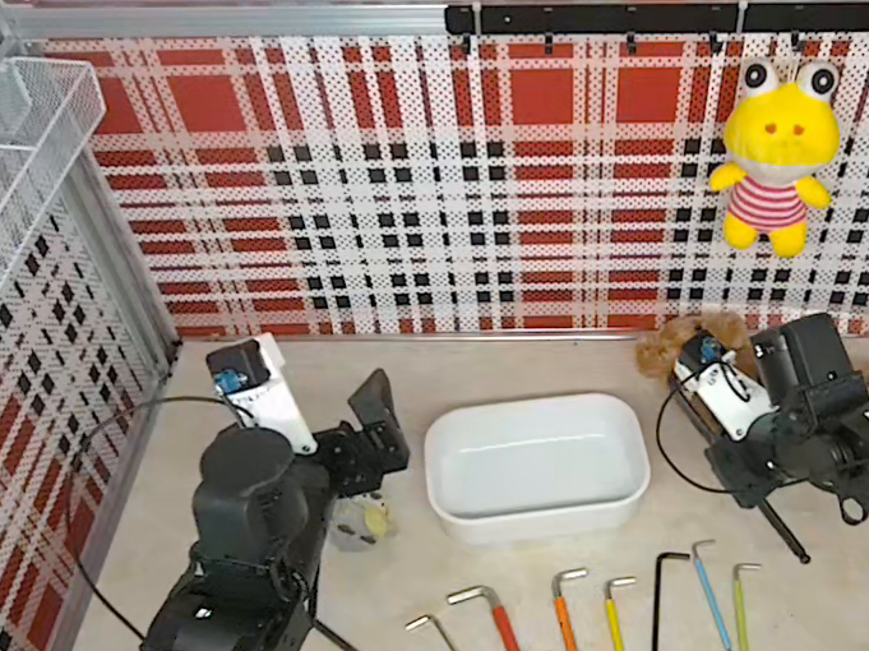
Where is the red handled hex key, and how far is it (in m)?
(509, 642), 0.957 m
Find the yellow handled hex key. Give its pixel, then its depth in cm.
(620, 649), 95.5 cm
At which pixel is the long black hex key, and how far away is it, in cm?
(318, 623), 97.7 cm
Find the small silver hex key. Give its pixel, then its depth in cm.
(425, 618), 97.7 cm
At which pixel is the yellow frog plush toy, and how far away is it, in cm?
(780, 129), 92.9 cm
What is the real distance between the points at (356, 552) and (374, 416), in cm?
37.4
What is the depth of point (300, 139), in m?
1.057
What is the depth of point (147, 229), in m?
1.151
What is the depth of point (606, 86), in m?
1.005
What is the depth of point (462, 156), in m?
1.080
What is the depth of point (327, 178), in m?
1.102
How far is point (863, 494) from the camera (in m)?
0.639
